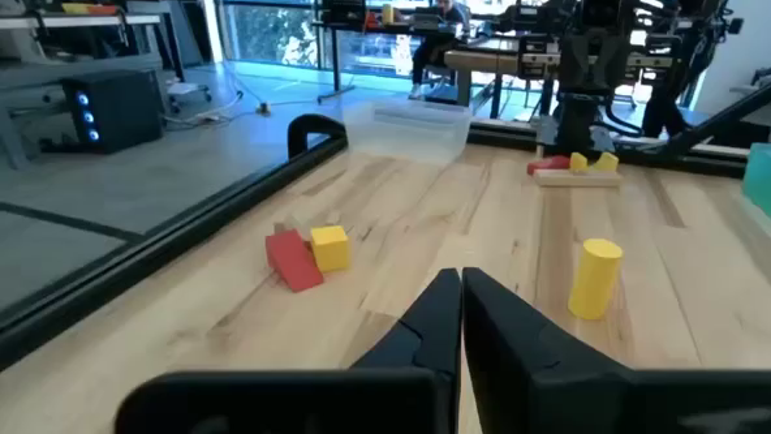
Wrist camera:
<question>Reading across the image the way English is read, which one comes later, the yellow cylinder at (594, 280) or the yellow cube at (328, 237)?</question>
<answer>The yellow cylinder</answer>
<question>To make the centring error on the yellow cylinder at (594, 280) worse, should the camera be rotated left or right?</question>
<answer>Left</answer>
